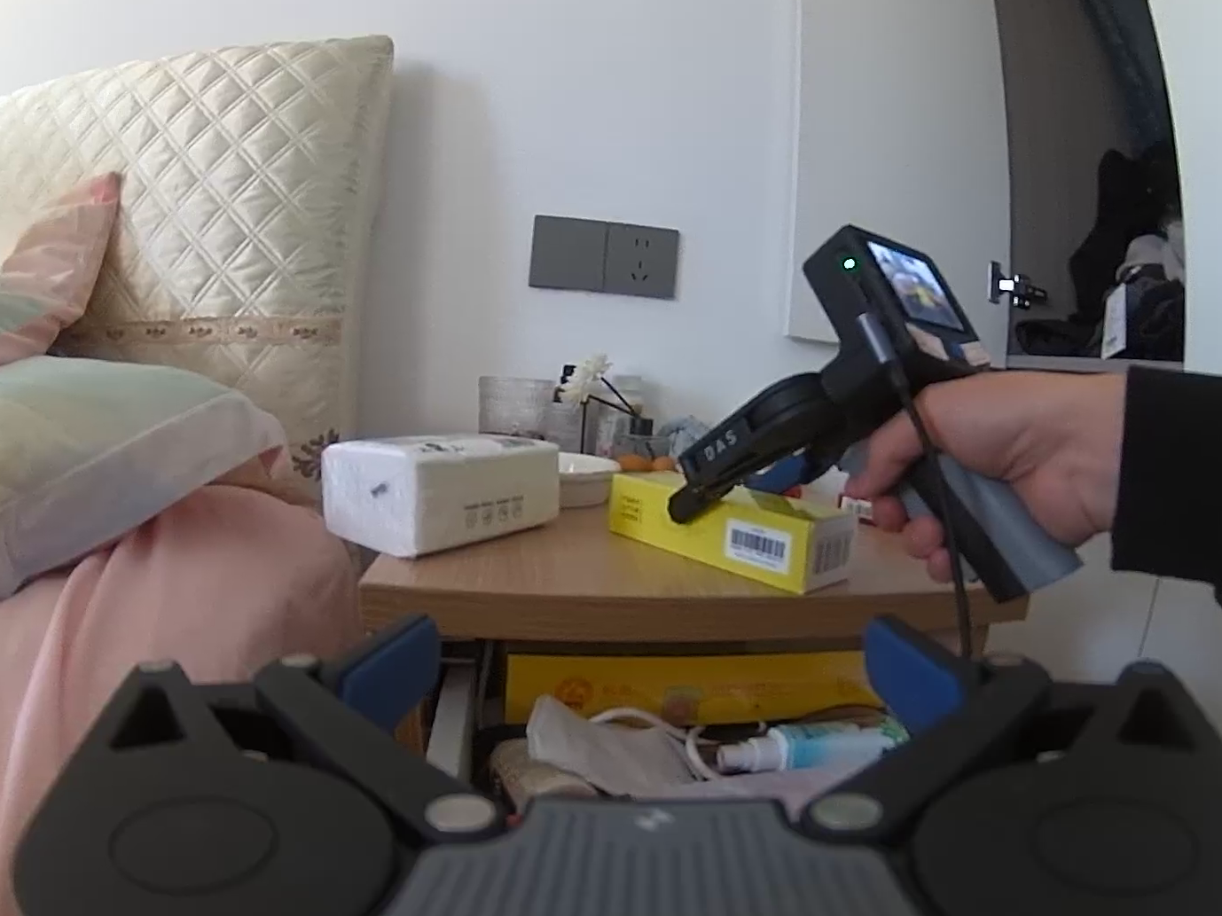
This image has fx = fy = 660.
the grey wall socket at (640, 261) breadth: 8.6 cm
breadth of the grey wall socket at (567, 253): 8.5 cm
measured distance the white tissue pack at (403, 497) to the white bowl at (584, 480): 20.0 cm
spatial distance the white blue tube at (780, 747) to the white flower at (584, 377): 42.1 cm
